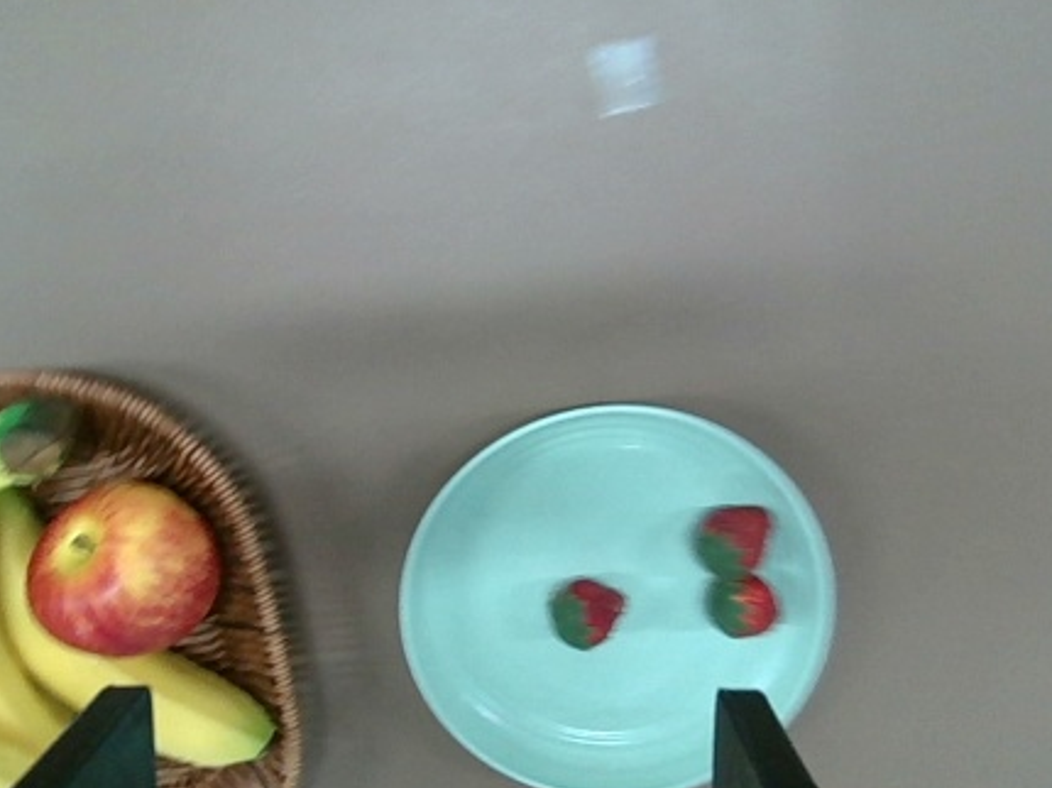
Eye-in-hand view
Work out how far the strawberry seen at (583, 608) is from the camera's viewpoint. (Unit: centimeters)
43.0
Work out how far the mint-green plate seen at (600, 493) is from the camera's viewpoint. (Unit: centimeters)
44.8
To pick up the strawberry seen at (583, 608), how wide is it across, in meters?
0.031
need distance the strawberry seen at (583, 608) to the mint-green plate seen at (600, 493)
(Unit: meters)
0.054
